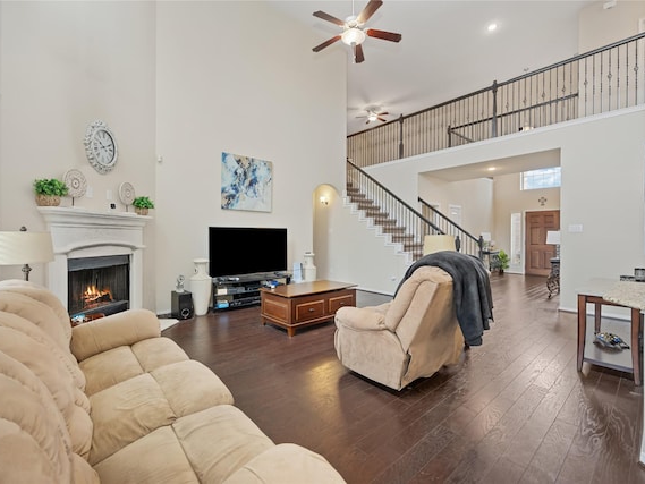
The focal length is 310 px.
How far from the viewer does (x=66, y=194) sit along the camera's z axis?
11.6ft

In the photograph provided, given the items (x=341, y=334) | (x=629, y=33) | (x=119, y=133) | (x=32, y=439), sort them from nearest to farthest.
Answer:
(x=32, y=439), (x=341, y=334), (x=119, y=133), (x=629, y=33)

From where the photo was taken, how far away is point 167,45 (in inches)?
186

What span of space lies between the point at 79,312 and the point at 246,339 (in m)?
2.01

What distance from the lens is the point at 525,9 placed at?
233 inches

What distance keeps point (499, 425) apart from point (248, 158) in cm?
519

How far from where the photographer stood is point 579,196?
4.87m

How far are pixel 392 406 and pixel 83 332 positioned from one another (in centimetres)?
214

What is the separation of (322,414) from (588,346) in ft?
10.1

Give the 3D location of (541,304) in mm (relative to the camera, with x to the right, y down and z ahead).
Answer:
(3938, 1121, 5489)

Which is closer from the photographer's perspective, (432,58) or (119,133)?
(119,133)

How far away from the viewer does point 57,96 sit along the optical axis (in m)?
3.63

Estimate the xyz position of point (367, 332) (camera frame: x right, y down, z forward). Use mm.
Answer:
(380, 755, 2577)

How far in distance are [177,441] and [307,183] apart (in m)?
5.80

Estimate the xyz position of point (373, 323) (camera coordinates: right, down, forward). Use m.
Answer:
(0.41, 0.66, 2.50)

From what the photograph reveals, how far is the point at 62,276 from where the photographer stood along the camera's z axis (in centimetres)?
349

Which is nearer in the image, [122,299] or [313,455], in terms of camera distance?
[313,455]

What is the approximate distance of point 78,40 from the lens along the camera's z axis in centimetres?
383

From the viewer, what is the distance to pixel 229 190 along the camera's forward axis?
17.8 feet

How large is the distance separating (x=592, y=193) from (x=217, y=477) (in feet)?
20.0

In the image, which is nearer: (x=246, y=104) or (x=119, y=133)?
(x=119, y=133)

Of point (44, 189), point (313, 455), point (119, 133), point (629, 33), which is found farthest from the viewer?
point (629, 33)

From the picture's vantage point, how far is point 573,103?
7.50 meters
